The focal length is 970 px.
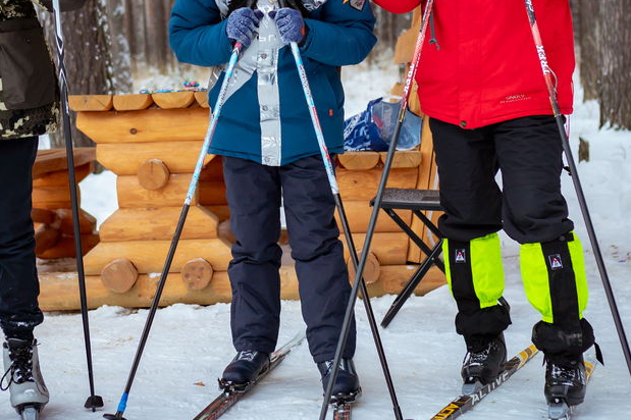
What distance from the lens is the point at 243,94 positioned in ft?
11.4

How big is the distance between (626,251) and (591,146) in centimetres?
331

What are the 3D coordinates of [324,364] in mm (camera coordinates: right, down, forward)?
(29, 531, 3408)

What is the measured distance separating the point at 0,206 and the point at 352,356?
1349 mm

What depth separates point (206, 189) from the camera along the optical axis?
5522mm

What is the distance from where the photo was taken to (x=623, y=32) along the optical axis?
32.1ft

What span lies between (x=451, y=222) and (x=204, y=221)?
6.67 ft

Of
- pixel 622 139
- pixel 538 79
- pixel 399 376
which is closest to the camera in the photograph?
pixel 538 79

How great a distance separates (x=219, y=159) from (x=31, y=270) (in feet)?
6.64

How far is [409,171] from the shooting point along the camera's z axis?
521 cm

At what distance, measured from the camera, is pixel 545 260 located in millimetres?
3207

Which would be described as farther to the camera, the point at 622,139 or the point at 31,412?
the point at 622,139

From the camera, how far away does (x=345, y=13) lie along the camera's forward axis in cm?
347

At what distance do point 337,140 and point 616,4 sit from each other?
7.20m

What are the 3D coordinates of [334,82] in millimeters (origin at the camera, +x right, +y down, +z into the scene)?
(72, -484, 3629)

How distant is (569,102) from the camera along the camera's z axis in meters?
3.21

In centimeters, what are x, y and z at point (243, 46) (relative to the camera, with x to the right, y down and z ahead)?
(-26, -58, 340)

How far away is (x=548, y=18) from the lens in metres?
3.23

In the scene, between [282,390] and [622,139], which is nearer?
[282,390]

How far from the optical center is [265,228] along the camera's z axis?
353 cm

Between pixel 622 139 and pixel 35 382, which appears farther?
pixel 622 139

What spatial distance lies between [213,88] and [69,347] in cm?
150

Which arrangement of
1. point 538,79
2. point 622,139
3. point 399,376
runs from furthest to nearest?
point 622,139, point 399,376, point 538,79
